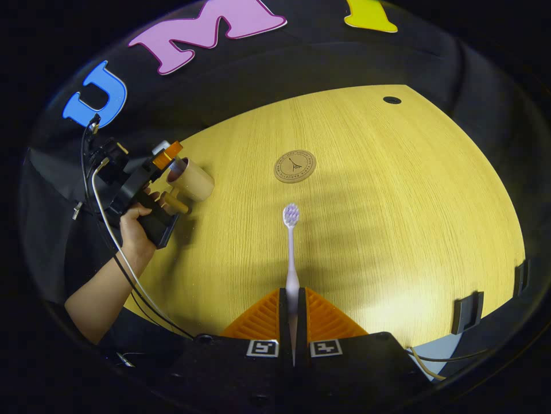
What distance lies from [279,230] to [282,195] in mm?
78

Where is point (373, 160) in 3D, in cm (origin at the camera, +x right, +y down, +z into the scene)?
(18.4, -10.2, 30.4)

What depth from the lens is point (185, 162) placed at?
37.9cm

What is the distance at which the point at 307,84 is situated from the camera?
0.45 metres

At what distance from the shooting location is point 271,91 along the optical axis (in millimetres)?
478

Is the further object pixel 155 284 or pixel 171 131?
pixel 171 131

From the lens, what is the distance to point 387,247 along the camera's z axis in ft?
0.75

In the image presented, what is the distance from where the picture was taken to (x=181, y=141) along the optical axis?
0.66 meters

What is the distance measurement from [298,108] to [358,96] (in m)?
0.19

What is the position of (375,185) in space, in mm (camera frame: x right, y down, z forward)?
(170, -43, 280)

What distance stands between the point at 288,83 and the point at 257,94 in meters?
0.11

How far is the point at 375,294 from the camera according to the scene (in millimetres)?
203

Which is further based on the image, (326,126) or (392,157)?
(326,126)

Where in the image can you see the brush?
(291, 253)

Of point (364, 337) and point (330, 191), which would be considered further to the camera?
point (330, 191)

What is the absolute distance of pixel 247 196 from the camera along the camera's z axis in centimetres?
37.2

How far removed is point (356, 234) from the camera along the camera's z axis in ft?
0.84

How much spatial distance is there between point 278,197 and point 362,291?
0.764 feet
